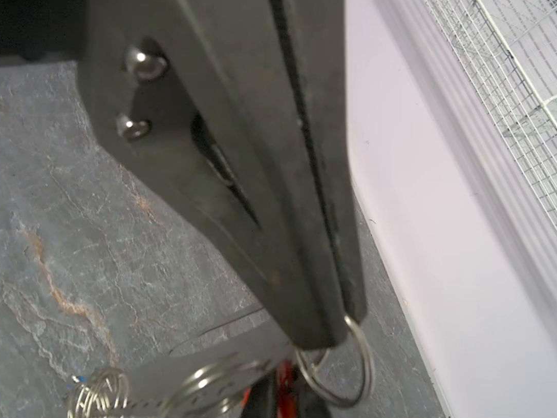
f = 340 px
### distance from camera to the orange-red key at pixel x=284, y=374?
8.9 cm

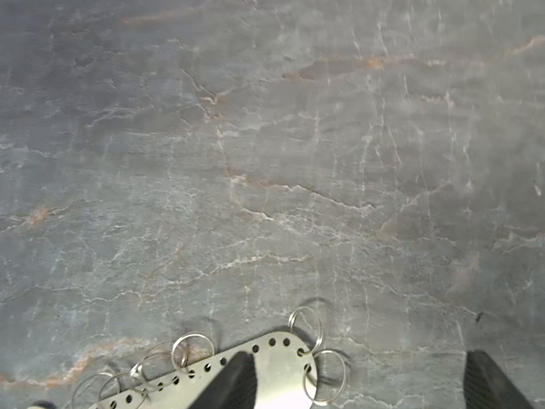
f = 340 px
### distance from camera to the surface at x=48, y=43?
36.8 cm

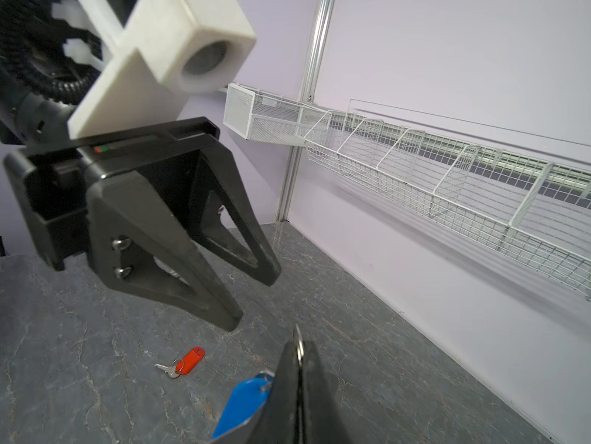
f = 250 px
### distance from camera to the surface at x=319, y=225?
83.7 cm

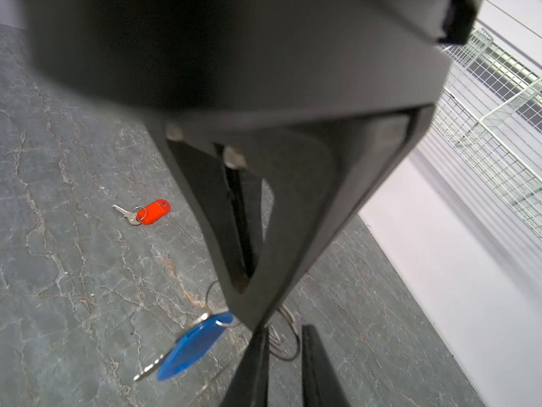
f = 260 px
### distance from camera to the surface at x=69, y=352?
24.8 cm

